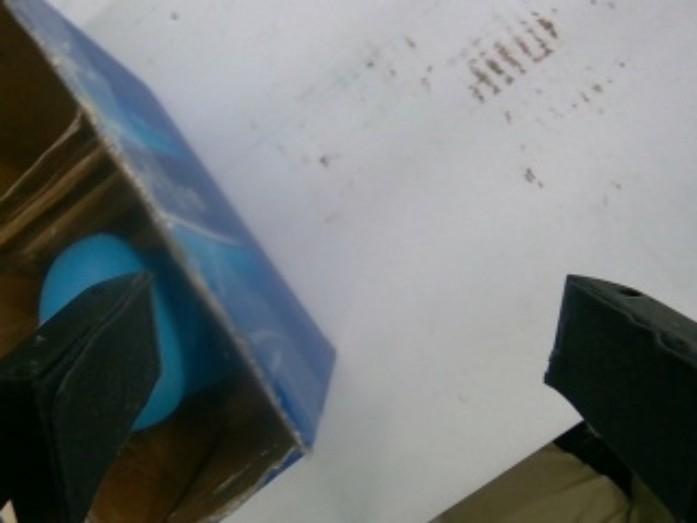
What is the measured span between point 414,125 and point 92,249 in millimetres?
236

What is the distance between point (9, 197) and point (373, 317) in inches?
9.30

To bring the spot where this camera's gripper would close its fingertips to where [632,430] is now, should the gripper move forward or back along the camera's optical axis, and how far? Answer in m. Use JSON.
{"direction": "back", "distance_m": 0.034}

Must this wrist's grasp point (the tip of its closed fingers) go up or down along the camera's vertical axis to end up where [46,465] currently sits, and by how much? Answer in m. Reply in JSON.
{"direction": "down", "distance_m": 0.021}

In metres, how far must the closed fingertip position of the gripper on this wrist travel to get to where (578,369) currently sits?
0.05

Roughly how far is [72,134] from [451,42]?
0.27m

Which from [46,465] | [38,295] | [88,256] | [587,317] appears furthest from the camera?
[38,295]

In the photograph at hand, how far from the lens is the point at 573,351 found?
93 millimetres

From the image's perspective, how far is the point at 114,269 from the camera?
18.5 centimetres

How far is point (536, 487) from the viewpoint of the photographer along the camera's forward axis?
497mm

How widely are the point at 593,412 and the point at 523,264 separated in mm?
270

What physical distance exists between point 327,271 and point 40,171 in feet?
0.66

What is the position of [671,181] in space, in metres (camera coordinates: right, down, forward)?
(0.221, -0.055, 0.344)

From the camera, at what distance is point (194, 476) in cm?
25.9

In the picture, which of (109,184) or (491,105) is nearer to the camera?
(109,184)

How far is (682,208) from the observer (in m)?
0.34

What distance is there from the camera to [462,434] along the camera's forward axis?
13.71 inches

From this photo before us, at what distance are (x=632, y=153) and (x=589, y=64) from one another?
6.9cm

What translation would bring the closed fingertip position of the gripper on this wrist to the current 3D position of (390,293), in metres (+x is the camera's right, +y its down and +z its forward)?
(0.029, 0.016, 0.232)

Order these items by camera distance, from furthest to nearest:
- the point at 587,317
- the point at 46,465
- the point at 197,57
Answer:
1. the point at 197,57
2. the point at 587,317
3. the point at 46,465

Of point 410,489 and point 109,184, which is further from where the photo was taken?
point 410,489

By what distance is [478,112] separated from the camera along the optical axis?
1.122 ft

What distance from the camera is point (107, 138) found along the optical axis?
17.4cm

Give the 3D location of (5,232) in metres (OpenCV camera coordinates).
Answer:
(-0.164, -0.014, 0.210)

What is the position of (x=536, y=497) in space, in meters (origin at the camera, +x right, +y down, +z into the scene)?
(0.188, 0.238, 0.492)

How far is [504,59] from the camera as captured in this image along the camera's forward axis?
341 mm

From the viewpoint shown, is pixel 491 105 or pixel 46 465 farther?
pixel 491 105
